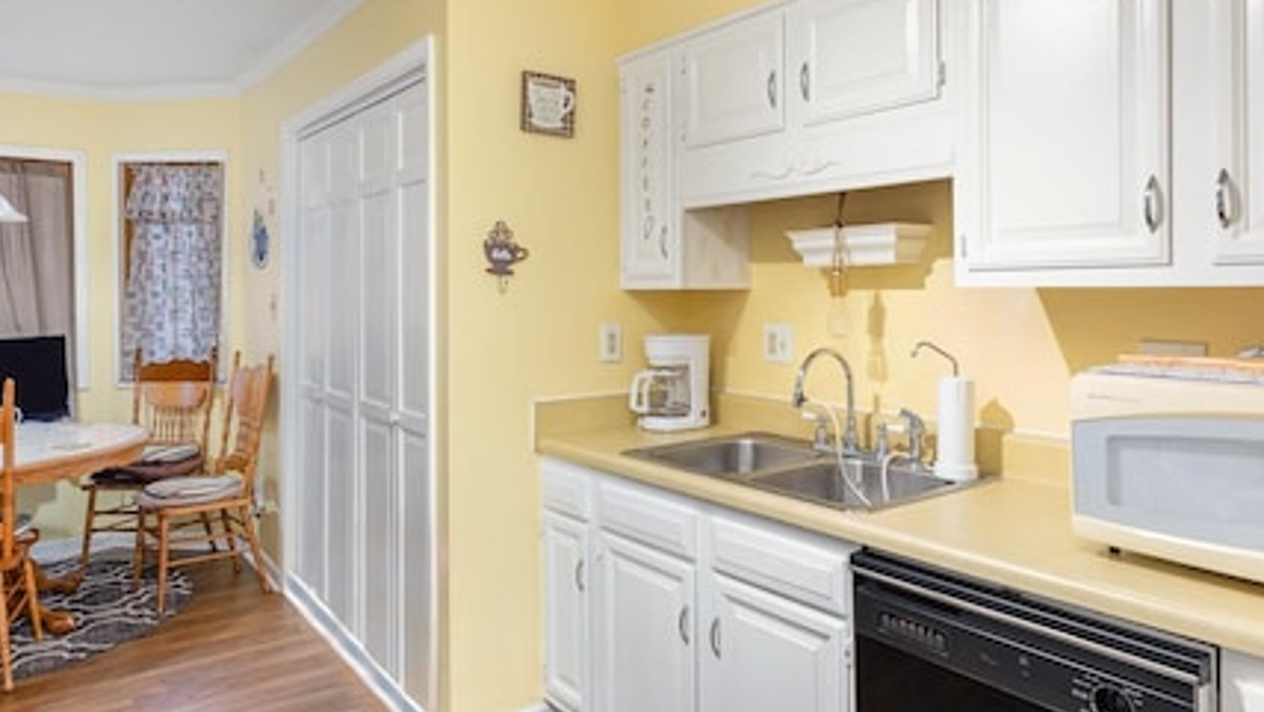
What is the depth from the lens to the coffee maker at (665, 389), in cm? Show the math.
Opposite edges: (670, 333), (670, 432)
Physical size parallel to the image plane ≈ 31.8 cm
Apparent size = 432 − 333 = 99 px
Focal length ≈ 860 px
Distance = focal length × physical size ÷ apparent size = 860 × 31.8 ÷ 99 = 276.2 cm
